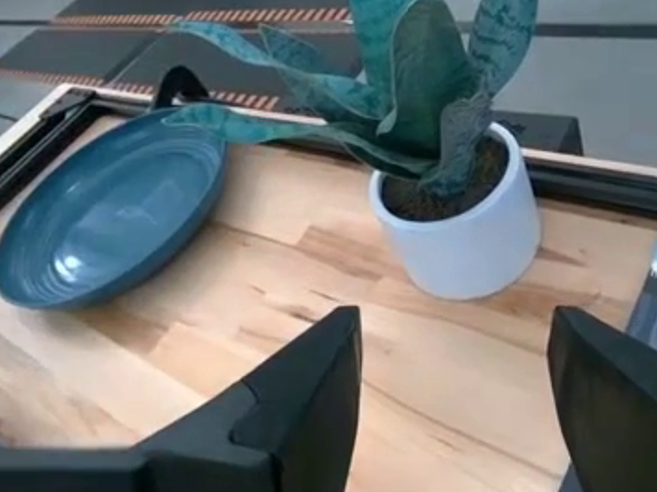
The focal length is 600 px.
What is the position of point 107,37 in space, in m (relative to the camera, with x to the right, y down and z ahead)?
(-1.366, -1.309, 3.918)

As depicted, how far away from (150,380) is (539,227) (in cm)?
30.6

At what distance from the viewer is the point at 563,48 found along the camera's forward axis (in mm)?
1976

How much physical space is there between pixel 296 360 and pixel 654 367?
0.157 ft

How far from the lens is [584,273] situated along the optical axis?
36.6cm

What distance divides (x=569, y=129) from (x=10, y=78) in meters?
4.173

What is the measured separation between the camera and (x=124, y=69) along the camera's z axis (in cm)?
346.5

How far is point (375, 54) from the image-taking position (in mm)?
339

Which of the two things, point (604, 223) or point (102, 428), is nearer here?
point (604, 223)

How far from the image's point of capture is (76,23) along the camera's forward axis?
4.364m

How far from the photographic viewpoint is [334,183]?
1.723ft

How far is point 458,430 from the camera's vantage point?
340 millimetres

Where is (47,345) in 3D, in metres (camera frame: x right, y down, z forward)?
(-0.239, 0.085, 0.547)

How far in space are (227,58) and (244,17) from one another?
393 mm

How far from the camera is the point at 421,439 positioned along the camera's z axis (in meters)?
0.346

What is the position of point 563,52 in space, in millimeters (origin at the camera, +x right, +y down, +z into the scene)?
(807, -665, 1969)

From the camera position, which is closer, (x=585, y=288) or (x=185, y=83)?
(x=585, y=288)

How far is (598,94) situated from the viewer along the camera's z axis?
175.6 centimetres

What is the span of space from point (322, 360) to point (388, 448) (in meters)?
0.289

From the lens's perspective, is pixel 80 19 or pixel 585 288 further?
pixel 80 19

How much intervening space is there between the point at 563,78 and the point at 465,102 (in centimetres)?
184.8

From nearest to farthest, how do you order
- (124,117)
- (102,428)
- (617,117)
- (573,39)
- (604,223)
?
1. (604,223)
2. (102,428)
3. (124,117)
4. (617,117)
5. (573,39)

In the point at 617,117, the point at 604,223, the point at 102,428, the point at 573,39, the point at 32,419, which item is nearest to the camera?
the point at 604,223
